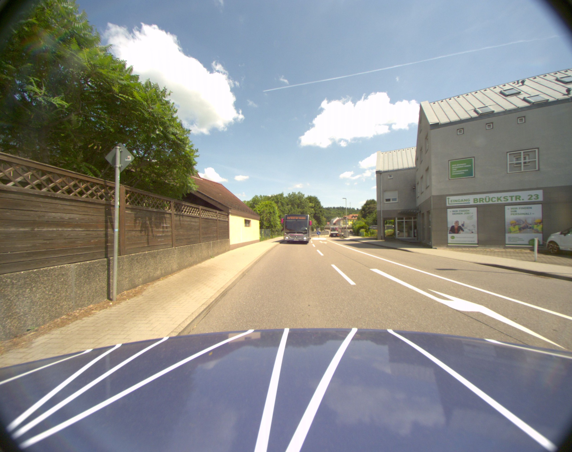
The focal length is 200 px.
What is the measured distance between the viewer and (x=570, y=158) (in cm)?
1098

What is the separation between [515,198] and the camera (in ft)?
39.3

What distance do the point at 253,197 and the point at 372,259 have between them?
6883 centimetres

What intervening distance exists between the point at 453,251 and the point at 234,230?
14176 mm

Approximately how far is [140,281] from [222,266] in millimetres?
3269

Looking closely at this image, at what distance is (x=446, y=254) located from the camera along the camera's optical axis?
11.8 m

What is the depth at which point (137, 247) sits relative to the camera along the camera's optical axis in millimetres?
4835

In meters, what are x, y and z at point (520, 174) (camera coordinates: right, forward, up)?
(13.84, 11.90, 3.19)

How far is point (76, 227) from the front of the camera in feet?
11.3

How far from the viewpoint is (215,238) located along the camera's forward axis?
1005cm

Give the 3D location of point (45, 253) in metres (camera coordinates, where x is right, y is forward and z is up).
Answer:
(-3.60, 2.99, -0.37)

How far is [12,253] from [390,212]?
27149mm

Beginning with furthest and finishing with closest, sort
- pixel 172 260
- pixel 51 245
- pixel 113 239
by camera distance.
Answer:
pixel 172 260, pixel 113 239, pixel 51 245

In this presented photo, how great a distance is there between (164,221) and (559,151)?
19.9 m

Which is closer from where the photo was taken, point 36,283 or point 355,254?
point 36,283

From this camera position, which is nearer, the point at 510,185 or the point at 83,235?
the point at 83,235

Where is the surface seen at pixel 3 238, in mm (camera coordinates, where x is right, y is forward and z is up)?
(-3621, 2568, -131)

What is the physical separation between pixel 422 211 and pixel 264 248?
1498 centimetres

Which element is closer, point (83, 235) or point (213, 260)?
point (83, 235)

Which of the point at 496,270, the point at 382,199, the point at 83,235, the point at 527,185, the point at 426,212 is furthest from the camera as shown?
the point at 382,199

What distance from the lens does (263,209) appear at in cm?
2973

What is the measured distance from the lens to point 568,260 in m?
9.21

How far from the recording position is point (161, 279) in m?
5.60
